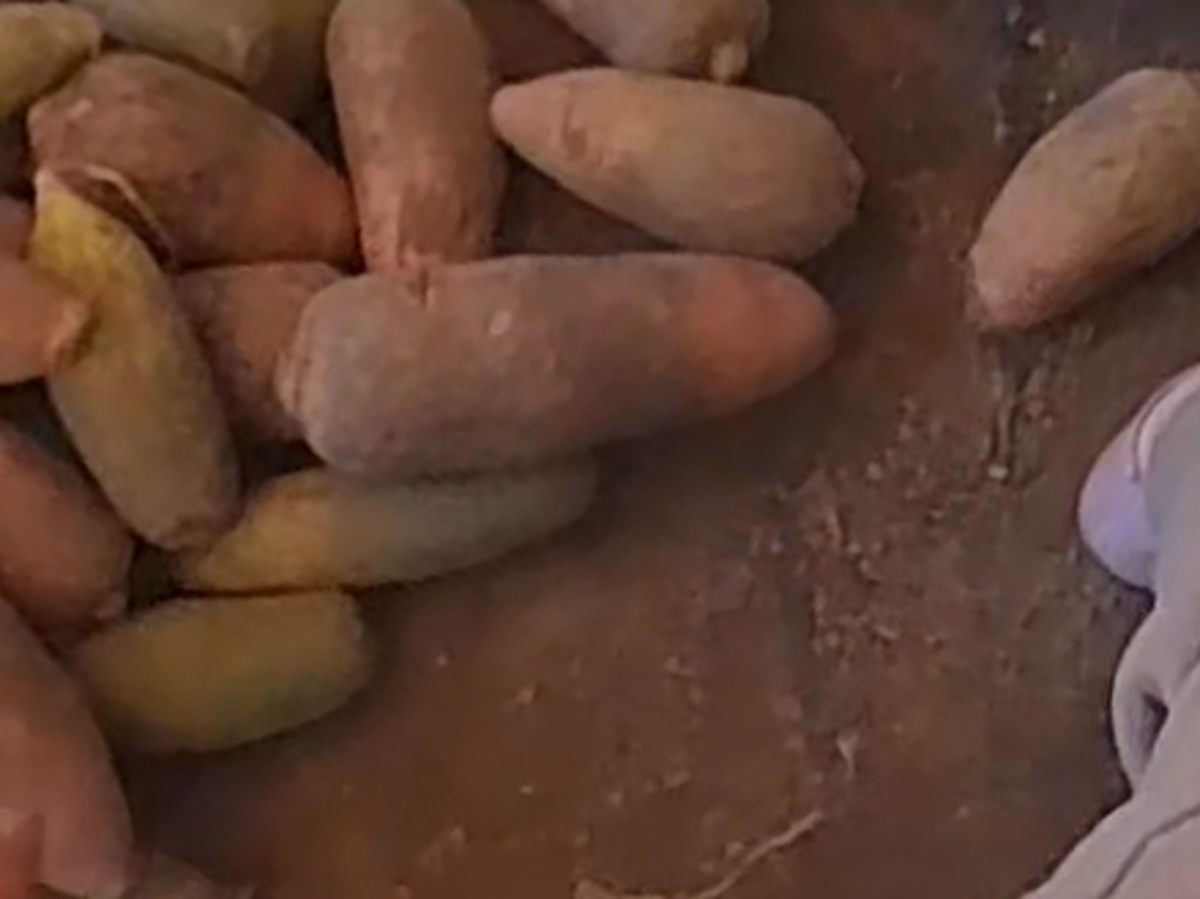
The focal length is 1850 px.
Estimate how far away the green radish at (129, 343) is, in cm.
72.3
